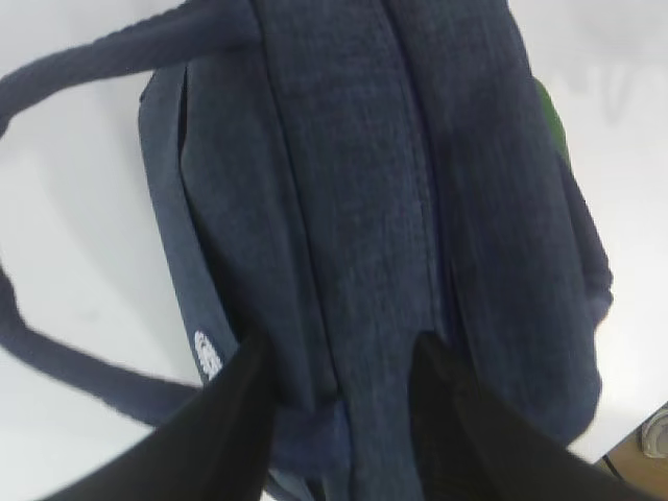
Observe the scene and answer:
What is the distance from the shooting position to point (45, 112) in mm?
305

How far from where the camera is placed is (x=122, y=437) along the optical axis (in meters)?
0.305

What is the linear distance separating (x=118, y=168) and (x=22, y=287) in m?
0.086

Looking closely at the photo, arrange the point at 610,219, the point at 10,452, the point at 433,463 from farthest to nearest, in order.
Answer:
the point at 610,219 → the point at 10,452 → the point at 433,463

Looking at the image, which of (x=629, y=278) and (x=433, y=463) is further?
(x=629, y=278)

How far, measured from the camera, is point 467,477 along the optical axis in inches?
2.97

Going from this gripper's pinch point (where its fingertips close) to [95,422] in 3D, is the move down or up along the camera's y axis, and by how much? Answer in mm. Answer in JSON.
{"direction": "down", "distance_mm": 74}

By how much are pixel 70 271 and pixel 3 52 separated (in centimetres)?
12.6

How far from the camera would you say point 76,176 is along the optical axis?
30.8 centimetres

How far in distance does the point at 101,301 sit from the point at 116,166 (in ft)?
0.269

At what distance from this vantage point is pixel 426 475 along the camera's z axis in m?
0.102

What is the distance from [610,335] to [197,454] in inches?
18.00

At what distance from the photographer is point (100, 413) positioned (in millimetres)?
302

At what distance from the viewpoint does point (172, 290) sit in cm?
32.1

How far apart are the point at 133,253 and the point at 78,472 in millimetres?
128

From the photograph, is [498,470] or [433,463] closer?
[498,470]

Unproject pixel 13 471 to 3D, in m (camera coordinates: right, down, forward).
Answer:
(-0.176, 0.131, 0.283)

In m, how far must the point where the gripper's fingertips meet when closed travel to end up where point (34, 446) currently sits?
0.253

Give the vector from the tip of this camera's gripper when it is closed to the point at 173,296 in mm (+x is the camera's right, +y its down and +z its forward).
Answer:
(-103, 4, 201)

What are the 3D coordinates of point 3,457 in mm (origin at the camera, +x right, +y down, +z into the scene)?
(-181, 123, 282)

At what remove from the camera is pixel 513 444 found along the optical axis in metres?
0.074

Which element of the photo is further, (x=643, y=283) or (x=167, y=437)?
(x=643, y=283)

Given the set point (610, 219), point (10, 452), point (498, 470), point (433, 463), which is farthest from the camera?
point (610, 219)

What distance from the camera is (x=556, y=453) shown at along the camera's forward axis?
72 mm

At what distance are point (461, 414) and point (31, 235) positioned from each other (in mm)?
290

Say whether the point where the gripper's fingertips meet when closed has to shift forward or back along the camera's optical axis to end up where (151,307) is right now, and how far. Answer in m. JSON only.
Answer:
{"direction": "forward", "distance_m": 0.197}

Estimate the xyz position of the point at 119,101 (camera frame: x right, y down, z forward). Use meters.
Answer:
(-0.133, -0.081, 0.320)
